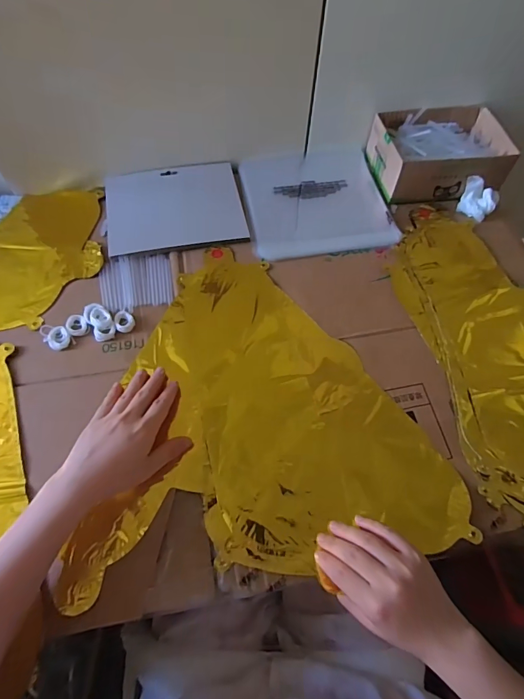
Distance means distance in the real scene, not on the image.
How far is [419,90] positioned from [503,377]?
1.758 ft

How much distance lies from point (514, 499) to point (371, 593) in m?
0.201

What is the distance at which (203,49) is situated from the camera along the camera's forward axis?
59.4 centimetres

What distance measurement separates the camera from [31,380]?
467 millimetres

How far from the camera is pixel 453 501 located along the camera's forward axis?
406mm

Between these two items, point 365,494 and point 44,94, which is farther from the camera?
point 44,94

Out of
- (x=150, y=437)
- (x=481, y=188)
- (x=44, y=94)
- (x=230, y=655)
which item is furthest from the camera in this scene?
(x=481, y=188)

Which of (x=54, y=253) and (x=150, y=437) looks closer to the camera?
(x=150, y=437)

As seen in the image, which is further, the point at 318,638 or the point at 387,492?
the point at 318,638

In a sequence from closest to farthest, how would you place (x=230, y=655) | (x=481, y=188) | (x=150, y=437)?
(x=150, y=437)
(x=230, y=655)
(x=481, y=188)

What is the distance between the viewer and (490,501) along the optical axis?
0.418 meters

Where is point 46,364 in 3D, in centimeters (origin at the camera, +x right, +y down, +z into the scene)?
(-25.4, 1.7, 47.5)

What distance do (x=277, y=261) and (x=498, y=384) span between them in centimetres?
32.7

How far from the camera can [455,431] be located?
17.79 inches

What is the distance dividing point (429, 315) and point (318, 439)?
0.225m

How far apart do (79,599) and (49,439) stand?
158mm

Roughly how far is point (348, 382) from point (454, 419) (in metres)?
0.127

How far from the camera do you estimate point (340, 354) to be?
1.602 feet

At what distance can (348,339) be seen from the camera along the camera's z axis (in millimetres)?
502

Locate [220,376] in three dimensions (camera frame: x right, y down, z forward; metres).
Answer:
(-0.049, 0.033, 0.475)

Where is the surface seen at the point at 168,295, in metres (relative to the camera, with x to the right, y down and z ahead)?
(-0.123, -0.071, 0.531)

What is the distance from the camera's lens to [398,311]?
0.519 meters

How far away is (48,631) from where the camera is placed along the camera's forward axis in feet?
1.178
